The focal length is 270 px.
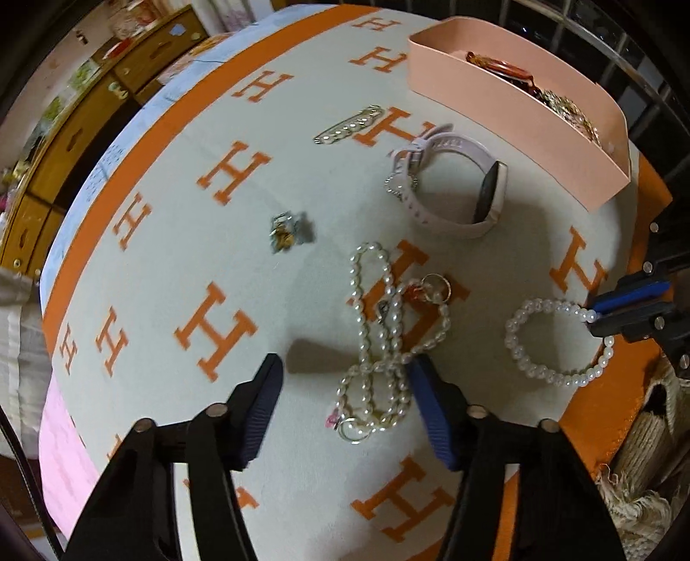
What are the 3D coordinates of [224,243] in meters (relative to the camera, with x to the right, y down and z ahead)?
(-0.074, -0.031, 0.152)

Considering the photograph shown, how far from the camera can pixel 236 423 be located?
71mm

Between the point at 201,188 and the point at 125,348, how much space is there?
0.14 m

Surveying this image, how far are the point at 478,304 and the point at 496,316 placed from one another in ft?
0.04

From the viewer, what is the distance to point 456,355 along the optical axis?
122mm

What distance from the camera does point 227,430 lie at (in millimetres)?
70

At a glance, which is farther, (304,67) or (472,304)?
(304,67)

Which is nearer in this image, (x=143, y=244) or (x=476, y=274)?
(x=476, y=274)

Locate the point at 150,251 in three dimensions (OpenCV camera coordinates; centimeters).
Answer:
(-14.8, -3.2, 16.3)

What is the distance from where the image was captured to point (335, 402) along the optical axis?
12.6 cm

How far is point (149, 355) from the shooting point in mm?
147

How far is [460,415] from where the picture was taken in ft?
0.24

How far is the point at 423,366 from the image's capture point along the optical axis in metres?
0.10

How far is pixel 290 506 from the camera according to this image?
0.12 m

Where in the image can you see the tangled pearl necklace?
(383, 337)

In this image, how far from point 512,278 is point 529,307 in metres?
0.02

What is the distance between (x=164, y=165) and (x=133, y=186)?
0.05 m

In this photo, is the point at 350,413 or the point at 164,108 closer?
the point at 350,413
